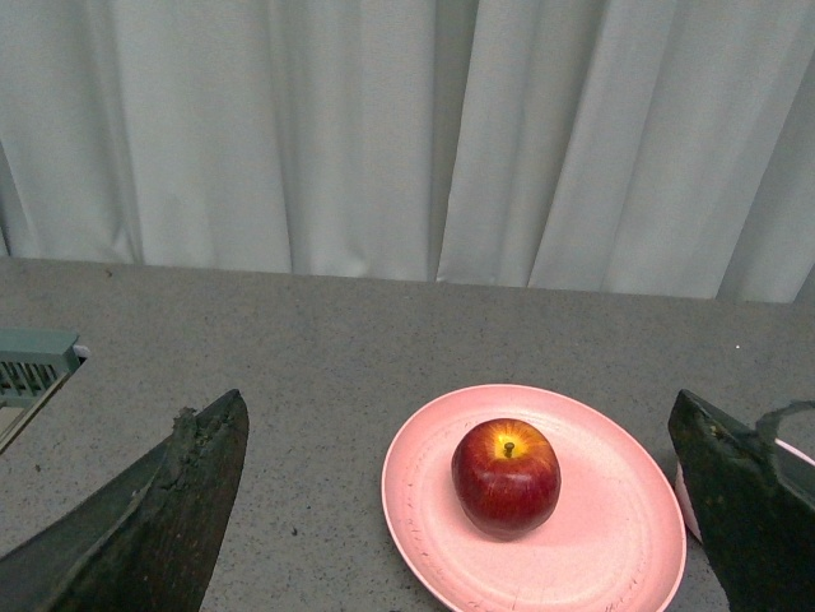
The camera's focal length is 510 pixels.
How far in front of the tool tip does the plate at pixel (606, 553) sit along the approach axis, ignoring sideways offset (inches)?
Roughly 6.1 in
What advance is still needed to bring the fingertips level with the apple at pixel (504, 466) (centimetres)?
Roughly 17.0 cm
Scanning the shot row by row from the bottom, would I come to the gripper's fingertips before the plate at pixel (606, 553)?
No
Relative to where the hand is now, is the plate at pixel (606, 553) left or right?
Right
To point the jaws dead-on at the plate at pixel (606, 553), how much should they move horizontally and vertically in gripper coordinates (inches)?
Right by 5.4 in, down by 10.7 in
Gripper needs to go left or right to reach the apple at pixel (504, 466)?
Right
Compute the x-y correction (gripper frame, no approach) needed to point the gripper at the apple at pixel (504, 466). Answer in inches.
Right by 2.3 in, down by 7.8 in
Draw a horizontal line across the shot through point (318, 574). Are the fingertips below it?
No
